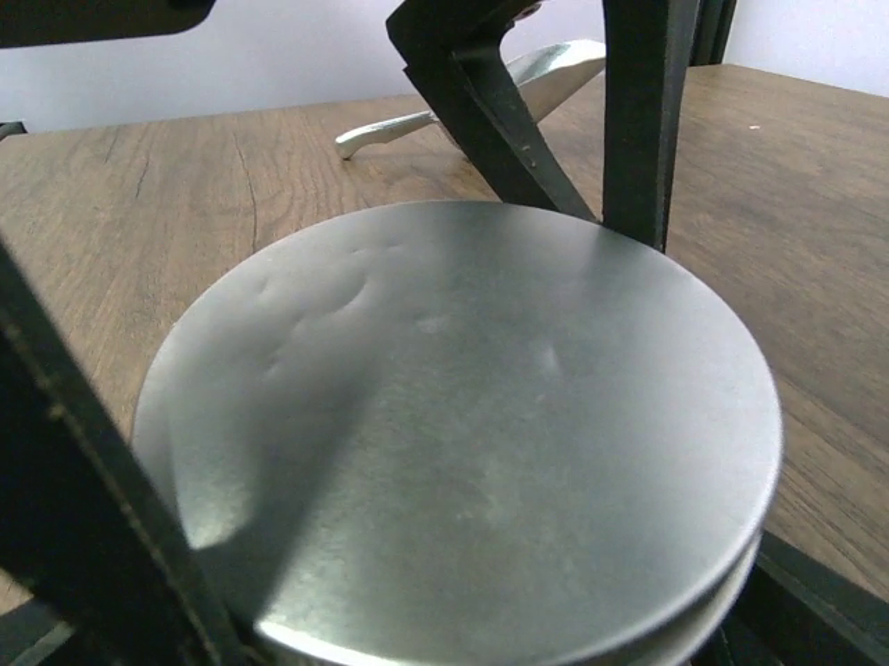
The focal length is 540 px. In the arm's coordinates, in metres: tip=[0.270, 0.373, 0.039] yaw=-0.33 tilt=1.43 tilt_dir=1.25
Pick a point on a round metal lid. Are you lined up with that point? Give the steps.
Round metal lid: pixel (459, 432)
Spot straight below the gripper: (450, 528)
Offset right in the picture ≈ 0.001 m
Offset up in the picture ≈ -0.015 m, after correcting for the viewing angle (in raw pixels, the point is above the landing spot)
Picture right, in the arm's axes = (cos(yaw), sin(yaw)) = (cos(-0.33), sin(-0.33)) = (0.946, -0.324)
Picture up, in the arm's axes = (-sin(yaw), cos(yaw)) = (0.324, 0.946)
Move = offset right × picture right + offset up × picture up = 0.001 × (0.946, -0.324) + (-0.015) × (0.324, 0.946) = (-0.004, -0.015) m
New position = tip + move = (0.270, 0.373) + (-0.004, -0.015) = (0.266, 0.358) m
Distance to move = √((-0.004)² + (-0.015)²) = 0.016 m
Lined up (within 0.02 m)? 0.016 < 0.02, so yes
